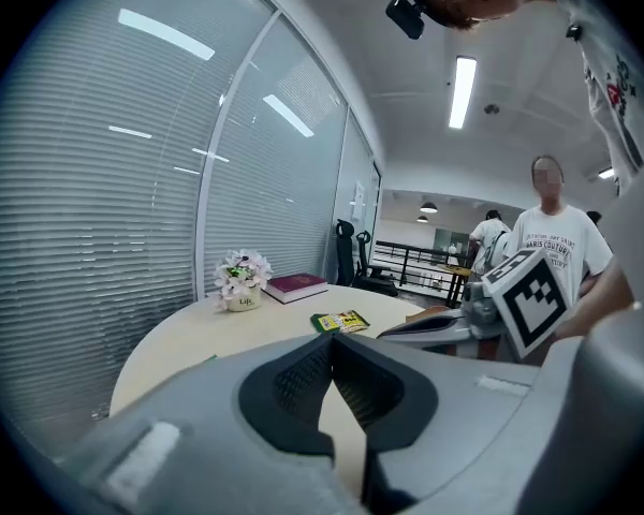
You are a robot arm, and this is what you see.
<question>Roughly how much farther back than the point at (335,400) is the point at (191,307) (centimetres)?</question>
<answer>22.2 cm</answer>
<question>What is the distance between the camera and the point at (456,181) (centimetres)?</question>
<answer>237.9 cm</answer>
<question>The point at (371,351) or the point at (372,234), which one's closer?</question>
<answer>the point at (371,351)</answer>
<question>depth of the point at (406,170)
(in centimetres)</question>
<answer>286.2 cm</answer>
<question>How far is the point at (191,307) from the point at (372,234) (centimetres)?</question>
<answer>325.6 cm</answer>
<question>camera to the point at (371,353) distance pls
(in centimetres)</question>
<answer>7.7 cm</answer>
